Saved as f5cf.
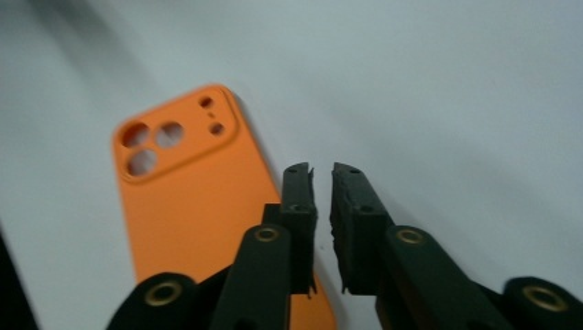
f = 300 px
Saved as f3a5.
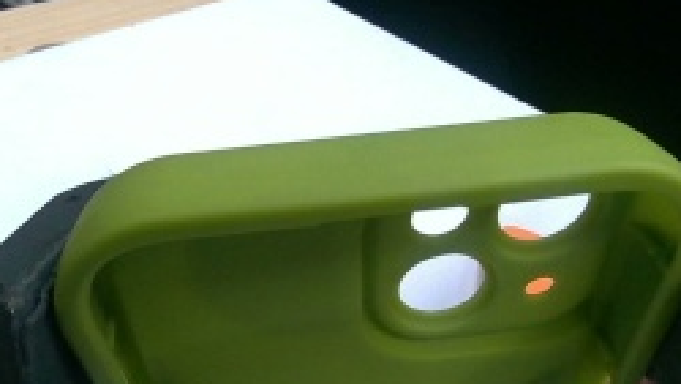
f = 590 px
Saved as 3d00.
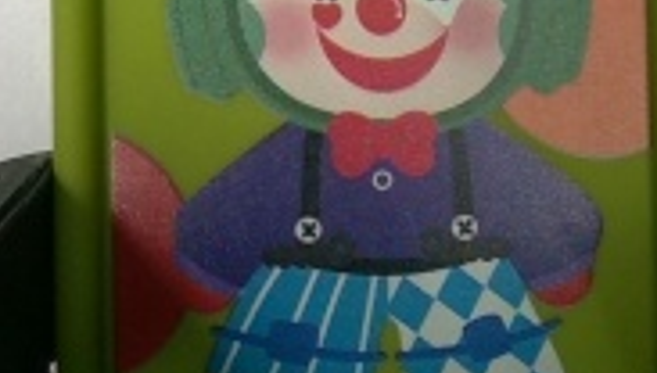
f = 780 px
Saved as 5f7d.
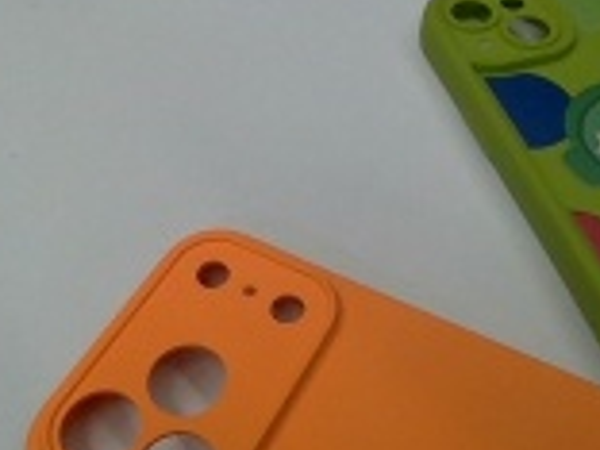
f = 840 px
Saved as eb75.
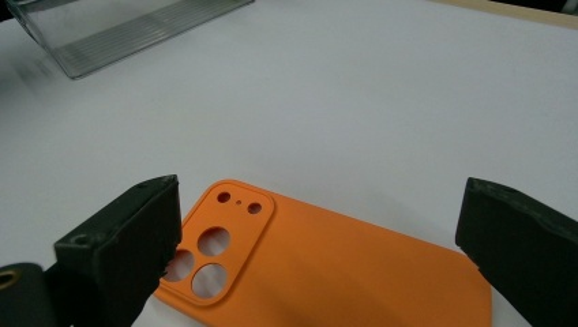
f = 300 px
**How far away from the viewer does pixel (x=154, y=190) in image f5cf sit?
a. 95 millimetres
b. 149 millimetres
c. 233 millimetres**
b. 149 millimetres

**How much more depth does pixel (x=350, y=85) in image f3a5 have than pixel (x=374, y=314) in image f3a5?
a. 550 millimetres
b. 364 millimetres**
b. 364 millimetres

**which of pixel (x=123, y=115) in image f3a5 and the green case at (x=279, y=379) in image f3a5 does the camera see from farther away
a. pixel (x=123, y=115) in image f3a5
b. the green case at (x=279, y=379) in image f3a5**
a. pixel (x=123, y=115) in image f3a5

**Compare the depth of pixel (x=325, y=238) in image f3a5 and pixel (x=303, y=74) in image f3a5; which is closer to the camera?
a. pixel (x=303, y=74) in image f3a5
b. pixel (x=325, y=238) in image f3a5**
b. pixel (x=325, y=238) in image f3a5

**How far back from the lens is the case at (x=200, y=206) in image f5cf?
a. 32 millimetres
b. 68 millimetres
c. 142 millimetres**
c. 142 millimetres

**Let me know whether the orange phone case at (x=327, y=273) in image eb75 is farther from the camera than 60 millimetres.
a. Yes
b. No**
a. Yes

